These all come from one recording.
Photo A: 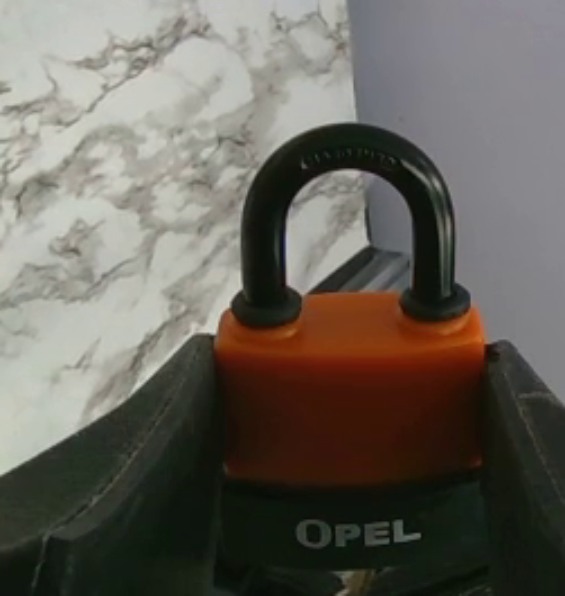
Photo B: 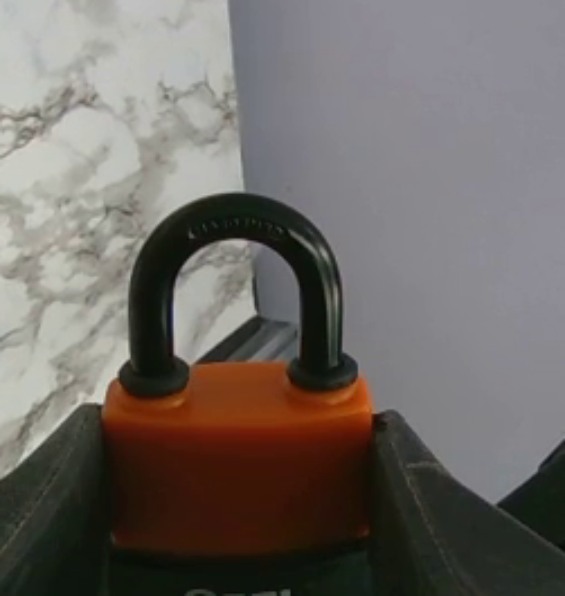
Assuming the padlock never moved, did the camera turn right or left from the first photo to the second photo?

right

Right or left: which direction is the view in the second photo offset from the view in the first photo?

right

